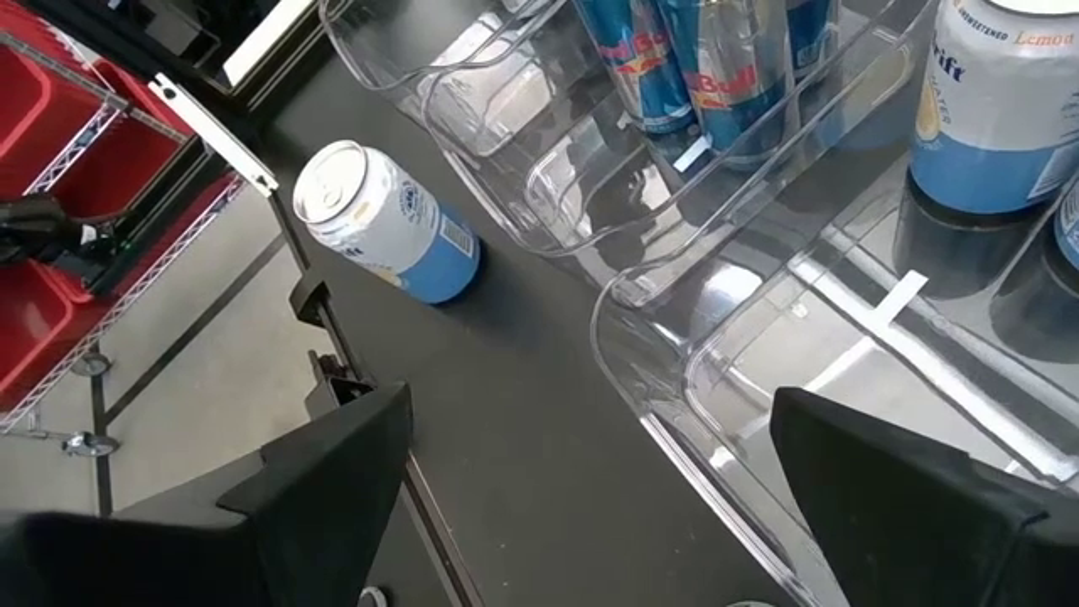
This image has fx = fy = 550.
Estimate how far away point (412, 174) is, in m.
0.48
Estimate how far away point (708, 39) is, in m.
0.24
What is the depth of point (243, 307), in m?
1.97
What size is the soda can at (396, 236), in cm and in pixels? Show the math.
True size ≈ 12.7 cm
Opposite edges: (311, 162), (460, 291)
Apparent size = sqrt((460 - 311)^2 + (291 - 162)^2) = 197 px
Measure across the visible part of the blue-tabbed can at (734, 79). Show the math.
True size ≈ 5.2 cm
Opposite edges: (689, 84), (791, 74)
Apparent size = sqrt((791 - 689)^2 + (84 - 74)^2) = 102 px
